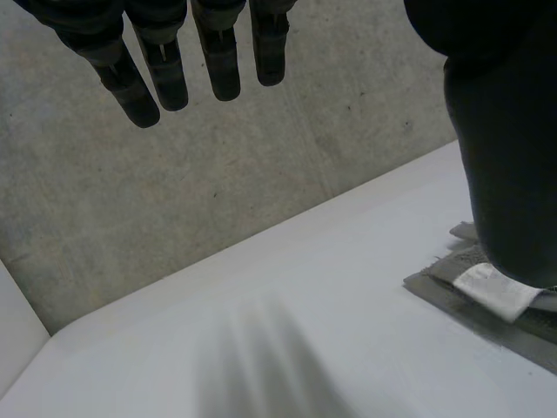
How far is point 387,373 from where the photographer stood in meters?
0.232

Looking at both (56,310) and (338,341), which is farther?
(56,310)

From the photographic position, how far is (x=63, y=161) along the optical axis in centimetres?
55.7

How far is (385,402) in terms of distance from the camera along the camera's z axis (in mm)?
211

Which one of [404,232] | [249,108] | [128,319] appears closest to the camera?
[404,232]

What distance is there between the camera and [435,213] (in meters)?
0.448

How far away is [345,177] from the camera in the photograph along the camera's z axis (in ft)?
2.257

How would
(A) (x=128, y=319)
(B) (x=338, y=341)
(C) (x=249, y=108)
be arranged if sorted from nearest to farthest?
(B) (x=338, y=341) → (A) (x=128, y=319) → (C) (x=249, y=108)

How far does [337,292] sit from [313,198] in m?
0.340

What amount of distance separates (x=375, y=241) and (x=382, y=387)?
0.232 metres

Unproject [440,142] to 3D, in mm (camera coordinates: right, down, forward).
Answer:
(348, -150, 733)

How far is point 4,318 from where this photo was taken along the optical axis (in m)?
0.501

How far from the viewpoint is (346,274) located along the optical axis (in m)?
0.382

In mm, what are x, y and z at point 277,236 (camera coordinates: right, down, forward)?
(-4, 43, 598)

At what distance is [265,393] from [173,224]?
415mm

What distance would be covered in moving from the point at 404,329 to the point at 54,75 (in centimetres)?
61.2

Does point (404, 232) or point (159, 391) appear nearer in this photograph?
point (159, 391)

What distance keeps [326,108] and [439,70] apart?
266mm

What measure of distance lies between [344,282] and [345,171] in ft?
1.184

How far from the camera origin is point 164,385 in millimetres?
322

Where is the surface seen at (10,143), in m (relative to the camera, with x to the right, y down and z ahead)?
(-0.424, -0.108, 0.534)

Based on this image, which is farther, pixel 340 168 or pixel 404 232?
pixel 340 168

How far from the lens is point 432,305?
27.7 centimetres
